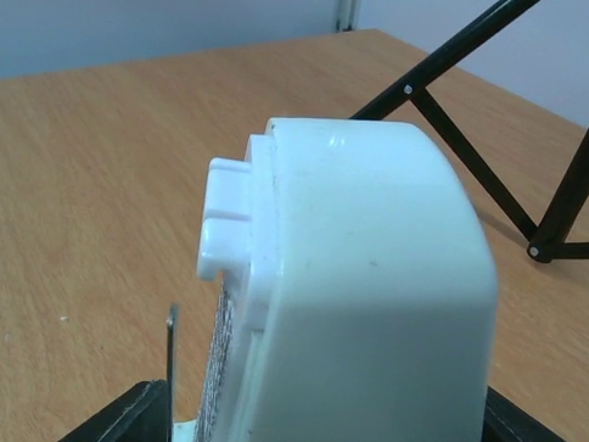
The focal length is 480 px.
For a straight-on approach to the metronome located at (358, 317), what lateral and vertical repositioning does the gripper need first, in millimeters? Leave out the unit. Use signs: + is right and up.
(6, 38)
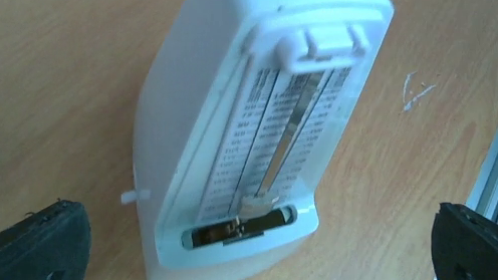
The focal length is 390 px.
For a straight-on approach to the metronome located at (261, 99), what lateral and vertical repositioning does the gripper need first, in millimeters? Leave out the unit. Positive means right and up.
(0, 24)
